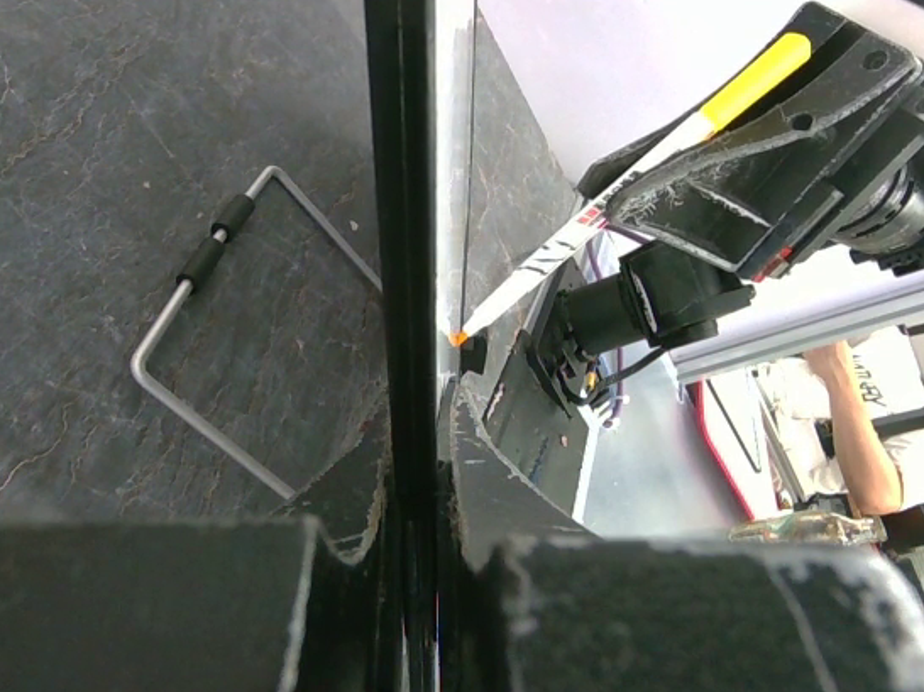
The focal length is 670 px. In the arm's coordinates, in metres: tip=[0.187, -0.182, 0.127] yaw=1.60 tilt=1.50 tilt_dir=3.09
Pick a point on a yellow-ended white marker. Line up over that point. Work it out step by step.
Yellow-ended white marker: pixel (789, 51)
Spot straight below the gripper: (122, 513)
Error right in the picture ≈ 0.095 m
Error up in the picture ≈ 0.147 m
Picture right, in the arm's axes = (cos(yaw), sin(yaw)) = (cos(1.60), sin(1.60)) = (-0.029, 1.000)
Picture up, in the arm's axes = (-sin(yaw), cos(yaw)) = (-1.000, -0.029)
Move = error right · picture right + error up · picture up = 0.095 · (-0.029, 1.000) + 0.147 · (-1.000, -0.029) = (-0.150, 0.091) m
Goal = tip + move = (0.187, -0.182) + (-0.150, 0.091) = (0.037, -0.091) m
Distance to move = √((-0.150)² + 0.091²) = 0.175 m
Lined up to begin with (within 0.02 m)? 0.175 ≥ 0.02, so no
